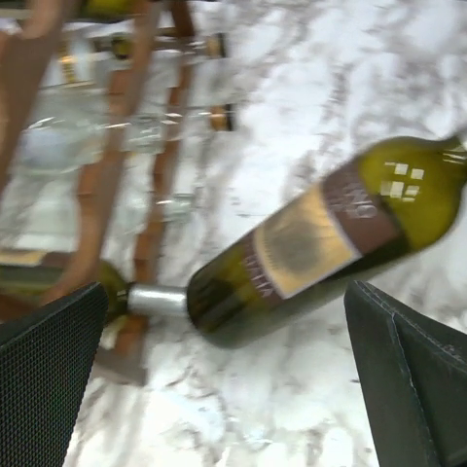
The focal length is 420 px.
Is the wine bottle near (x=377, y=211) inside a full-height crop that spans from the image's left edge to the gripper?
a. no b. yes
=> a
If the centre marker had to be moved to sit on the wine bottle near (x=377, y=211), should the marker go right or left?
a. right b. left
=> a
